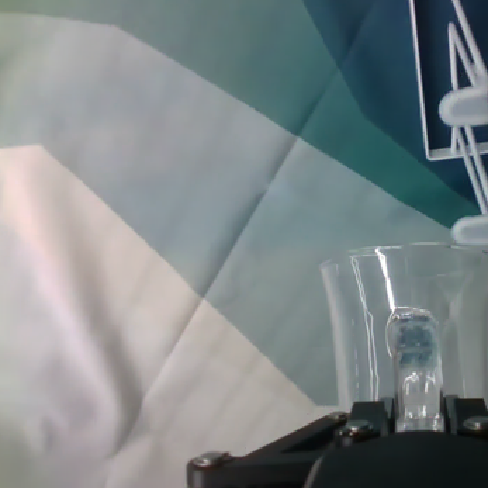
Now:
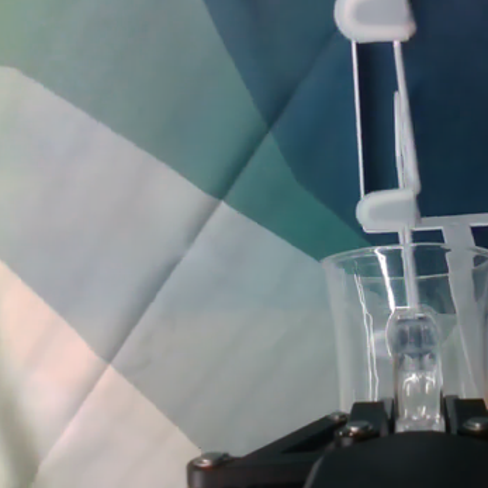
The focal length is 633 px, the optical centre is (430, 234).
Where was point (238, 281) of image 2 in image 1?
[314, 214]
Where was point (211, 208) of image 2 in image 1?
[289, 144]
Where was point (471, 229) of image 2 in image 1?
out of view
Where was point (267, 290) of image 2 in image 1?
[340, 220]
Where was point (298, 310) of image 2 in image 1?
[368, 238]
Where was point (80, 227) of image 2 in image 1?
[175, 169]
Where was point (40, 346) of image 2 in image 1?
[142, 284]
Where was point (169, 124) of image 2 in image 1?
[250, 67]
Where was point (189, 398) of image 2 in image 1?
[273, 328]
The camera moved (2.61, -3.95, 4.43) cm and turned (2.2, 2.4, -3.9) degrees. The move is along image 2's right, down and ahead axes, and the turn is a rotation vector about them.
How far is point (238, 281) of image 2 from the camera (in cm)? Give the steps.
In image 1: (314, 214)
Lens distortion: small
Without the rotation = (314, 214) rotated by (-2.2, -2.4, 3.9) degrees = (287, 229)
Disparity in y = 229 - 281 = -52 px
Pixels from centre = 229 - 234 = -5 px
Depth = (focal length × move down - pixels from centre × move ahead) / disparity = (633 × (-3.95) - (-5) × 4.43) / (-52) = (-2500.35 - (-22.15)) / (-52) = -2478.2 / (-52) = 47.7 cm
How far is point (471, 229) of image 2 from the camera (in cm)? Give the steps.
In image 1: out of view, so can't triangulate
Estimated depth ≈ 46.6 cm
